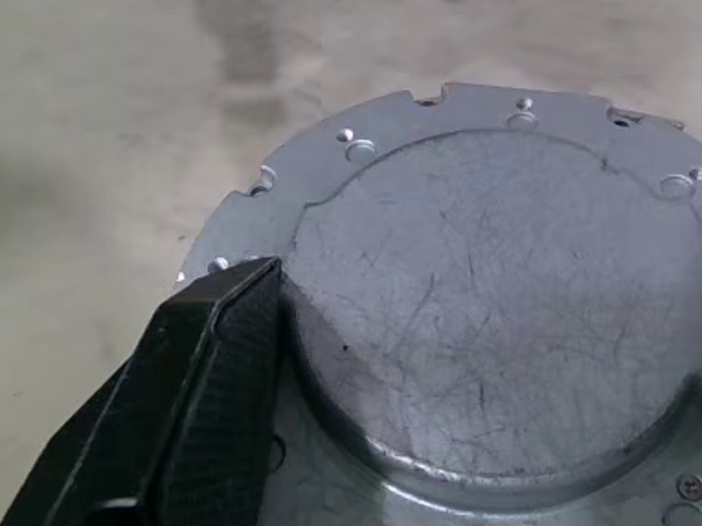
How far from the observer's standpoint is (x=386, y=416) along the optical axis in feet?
0.288

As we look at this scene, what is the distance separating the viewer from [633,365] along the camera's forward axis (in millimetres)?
86

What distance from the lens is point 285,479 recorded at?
3.58 inches

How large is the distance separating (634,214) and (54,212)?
0.419 ft

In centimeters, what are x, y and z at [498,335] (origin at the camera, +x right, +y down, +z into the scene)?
(1.9, 0.9, 9.1)

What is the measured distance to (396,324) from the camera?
0.310ft

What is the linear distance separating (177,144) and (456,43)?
0.072 metres

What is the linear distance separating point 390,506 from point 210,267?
4.3cm

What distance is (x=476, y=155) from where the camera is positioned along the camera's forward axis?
10.7 cm

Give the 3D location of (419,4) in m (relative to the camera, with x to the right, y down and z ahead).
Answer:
(0.018, -0.068, 0.185)

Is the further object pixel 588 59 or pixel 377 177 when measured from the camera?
pixel 588 59

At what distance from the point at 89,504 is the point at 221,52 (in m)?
0.149

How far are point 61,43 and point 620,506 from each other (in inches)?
7.32

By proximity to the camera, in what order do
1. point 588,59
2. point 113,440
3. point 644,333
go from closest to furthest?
1. point 113,440
2. point 644,333
3. point 588,59

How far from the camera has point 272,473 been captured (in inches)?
3.60

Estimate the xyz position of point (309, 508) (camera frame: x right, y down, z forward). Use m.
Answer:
(-0.005, 0.029, 0.088)

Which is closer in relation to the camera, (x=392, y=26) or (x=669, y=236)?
(x=669, y=236)

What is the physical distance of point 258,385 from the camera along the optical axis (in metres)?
0.089

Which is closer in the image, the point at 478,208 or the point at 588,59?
the point at 478,208

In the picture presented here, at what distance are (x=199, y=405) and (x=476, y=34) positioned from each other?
13.4 centimetres

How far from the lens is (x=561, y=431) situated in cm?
8.3

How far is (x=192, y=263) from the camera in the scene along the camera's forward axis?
110mm

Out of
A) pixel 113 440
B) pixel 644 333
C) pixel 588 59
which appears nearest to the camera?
pixel 113 440
